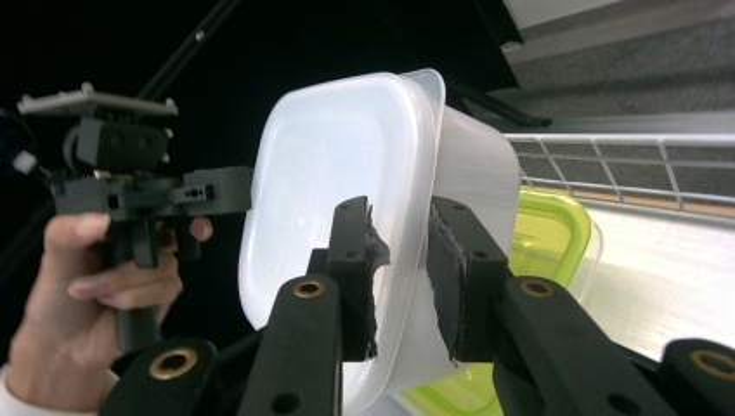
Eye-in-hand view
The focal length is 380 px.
Question: I want to know how far the point at (541, 42) is from the camera. Give it in millimeters. Roughly is fine.
Answer: 1624 mm

Question: Between the point at (487, 25) and the point at (441, 394), what's closest to the camera?
Answer: The point at (441, 394)

Question: So is the point at (477, 28) further from the camera than 2400 mm, would you say?
Answer: No

Question: How far does the camera sit from the point at (92, 208), in millimeters? Roughly is fine.
Answer: 207 mm

Question: Has the point at (458, 394) got more than 90 mm of space between it and the camera?
Answer: Yes

Question: Tell me the distance from the viewpoint to the point at (278, 87). Give it in millimeters. Roughly is fine.
Answer: 1162 mm

